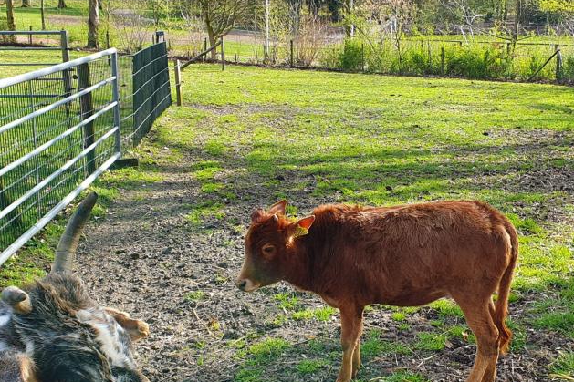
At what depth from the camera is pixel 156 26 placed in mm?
37456

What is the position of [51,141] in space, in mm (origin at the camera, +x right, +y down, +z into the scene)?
(-2798, -585, 8384)

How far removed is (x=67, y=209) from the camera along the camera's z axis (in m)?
8.99

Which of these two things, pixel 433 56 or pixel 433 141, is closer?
pixel 433 141

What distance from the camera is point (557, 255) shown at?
7183 mm

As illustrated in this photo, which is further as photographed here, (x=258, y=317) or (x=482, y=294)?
(x=258, y=317)

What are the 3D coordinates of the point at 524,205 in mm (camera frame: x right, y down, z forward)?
(3093, 190, 9070)

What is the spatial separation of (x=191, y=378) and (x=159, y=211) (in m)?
4.34

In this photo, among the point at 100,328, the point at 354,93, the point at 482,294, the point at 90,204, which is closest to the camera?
the point at 100,328

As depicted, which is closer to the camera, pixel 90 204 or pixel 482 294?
pixel 90 204

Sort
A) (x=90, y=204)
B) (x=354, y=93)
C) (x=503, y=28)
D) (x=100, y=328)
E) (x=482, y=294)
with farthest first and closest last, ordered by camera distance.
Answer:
(x=503, y=28)
(x=354, y=93)
(x=482, y=294)
(x=90, y=204)
(x=100, y=328)

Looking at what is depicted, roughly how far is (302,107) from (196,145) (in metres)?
5.66

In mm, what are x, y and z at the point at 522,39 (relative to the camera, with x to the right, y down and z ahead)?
(11785, -7581, 34979)

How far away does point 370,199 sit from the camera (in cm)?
934

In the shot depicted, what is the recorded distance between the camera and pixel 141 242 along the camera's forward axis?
8.00 meters

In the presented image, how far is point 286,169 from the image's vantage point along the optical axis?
36.8 ft

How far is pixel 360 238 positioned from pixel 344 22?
30.5 m

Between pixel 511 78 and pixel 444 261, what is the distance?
79.6 ft

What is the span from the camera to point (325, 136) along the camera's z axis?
14114 mm

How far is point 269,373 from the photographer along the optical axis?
505cm

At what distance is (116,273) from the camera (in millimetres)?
7064

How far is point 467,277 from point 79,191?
6.44 metres

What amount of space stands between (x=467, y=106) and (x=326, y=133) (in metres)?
6.08
